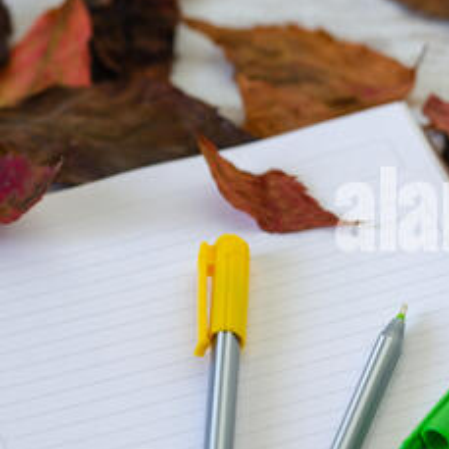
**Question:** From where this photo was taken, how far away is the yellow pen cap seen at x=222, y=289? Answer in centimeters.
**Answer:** 50.9 centimeters

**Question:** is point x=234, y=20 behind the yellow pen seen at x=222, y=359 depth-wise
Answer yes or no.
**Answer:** yes

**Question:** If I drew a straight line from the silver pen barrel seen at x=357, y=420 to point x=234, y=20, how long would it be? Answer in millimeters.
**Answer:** 236 millimeters

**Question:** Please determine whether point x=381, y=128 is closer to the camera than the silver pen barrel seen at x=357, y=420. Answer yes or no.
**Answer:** no

